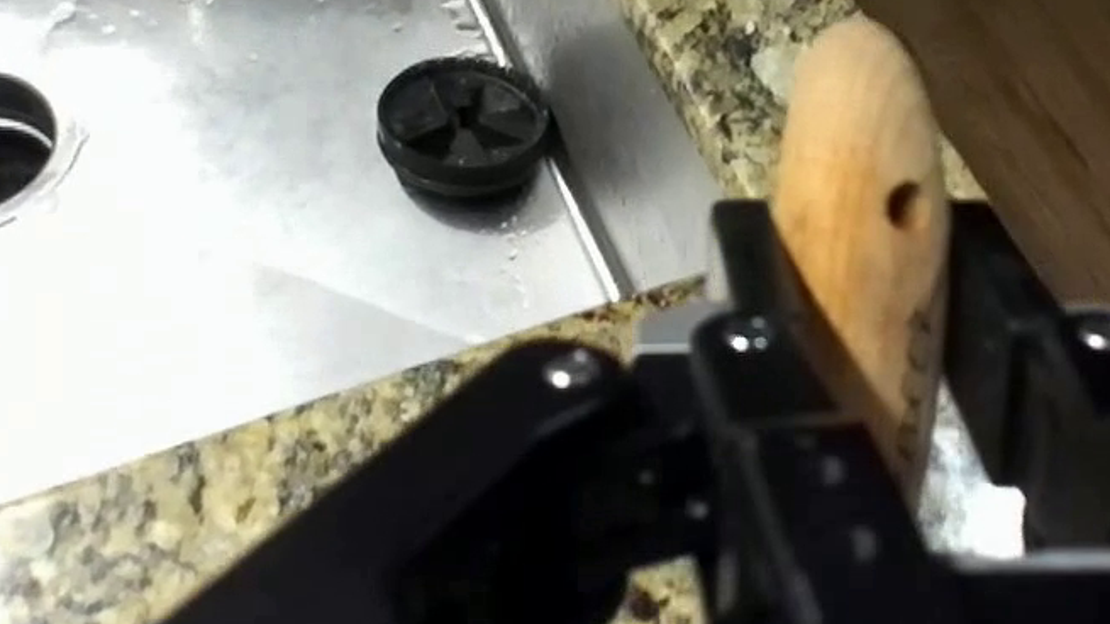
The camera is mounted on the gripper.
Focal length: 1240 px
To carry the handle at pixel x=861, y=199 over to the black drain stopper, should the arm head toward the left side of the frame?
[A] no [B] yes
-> B
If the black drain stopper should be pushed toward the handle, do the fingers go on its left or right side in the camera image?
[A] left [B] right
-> A
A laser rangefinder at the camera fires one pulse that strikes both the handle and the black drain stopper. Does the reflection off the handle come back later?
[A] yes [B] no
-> B
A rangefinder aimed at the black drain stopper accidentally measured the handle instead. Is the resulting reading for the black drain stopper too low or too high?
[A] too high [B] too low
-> B
